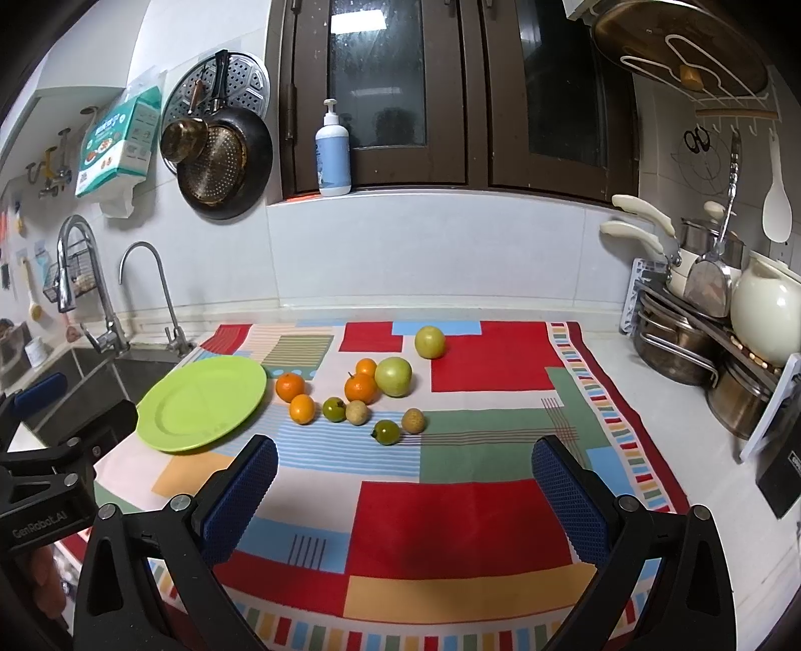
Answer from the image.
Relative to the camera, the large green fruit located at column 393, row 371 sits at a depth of 38cm.
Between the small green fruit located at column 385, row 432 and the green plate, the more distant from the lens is the green plate.
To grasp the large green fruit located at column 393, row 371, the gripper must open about 5cm.
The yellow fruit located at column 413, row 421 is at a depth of 33cm.
